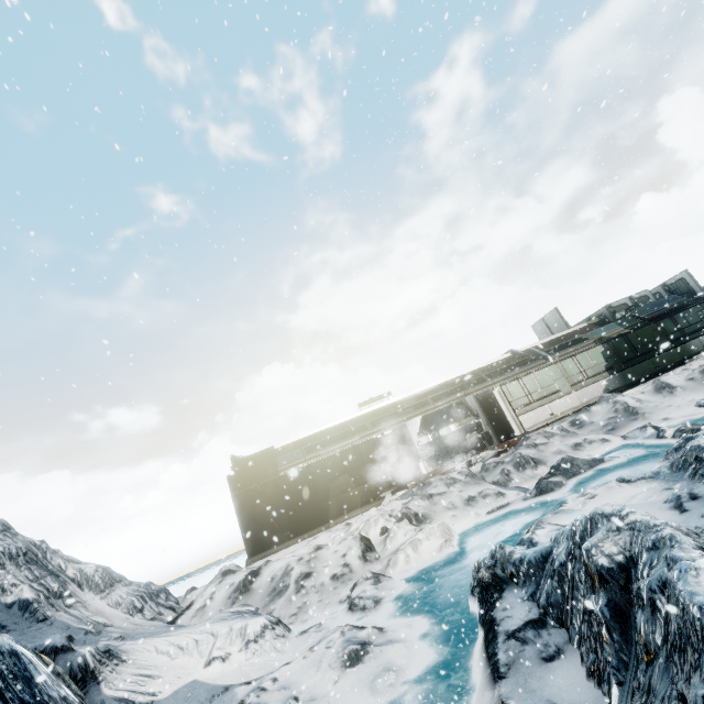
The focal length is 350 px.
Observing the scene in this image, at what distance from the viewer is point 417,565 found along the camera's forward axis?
8.87m

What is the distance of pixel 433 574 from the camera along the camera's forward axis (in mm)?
8516

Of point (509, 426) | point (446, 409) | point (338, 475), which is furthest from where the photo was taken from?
point (446, 409)

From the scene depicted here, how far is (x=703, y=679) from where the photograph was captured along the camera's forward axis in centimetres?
209

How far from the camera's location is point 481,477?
1326cm

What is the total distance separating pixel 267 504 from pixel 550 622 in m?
13.6

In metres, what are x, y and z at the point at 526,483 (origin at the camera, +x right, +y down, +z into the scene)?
(5.91, 4.45, 11.92)

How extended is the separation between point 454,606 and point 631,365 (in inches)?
760

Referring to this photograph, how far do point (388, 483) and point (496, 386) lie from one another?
7.72m

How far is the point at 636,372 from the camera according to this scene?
19.5m

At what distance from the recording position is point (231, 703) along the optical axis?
568cm

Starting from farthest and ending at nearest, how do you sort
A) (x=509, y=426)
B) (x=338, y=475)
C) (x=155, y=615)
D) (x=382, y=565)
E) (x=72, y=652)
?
1. (x=509, y=426)
2. (x=338, y=475)
3. (x=155, y=615)
4. (x=382, y=565)
5. (x=72, y=652)

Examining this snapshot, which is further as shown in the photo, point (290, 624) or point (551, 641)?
point (290, 624)

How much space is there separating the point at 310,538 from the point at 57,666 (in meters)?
9.14

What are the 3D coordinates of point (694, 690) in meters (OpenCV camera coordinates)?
(2.06, 2.03, 2.11)

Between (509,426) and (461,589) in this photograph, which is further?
(509,426)

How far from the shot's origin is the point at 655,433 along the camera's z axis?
1112 cm

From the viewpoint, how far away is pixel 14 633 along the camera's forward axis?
7.91 metres

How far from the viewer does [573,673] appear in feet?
11.8

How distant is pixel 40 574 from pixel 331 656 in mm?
9166

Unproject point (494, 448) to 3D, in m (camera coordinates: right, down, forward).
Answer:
(6.70, 4.53, 16.56)

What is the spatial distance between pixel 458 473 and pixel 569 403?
926 cm

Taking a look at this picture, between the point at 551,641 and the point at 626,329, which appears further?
the point at 626,329
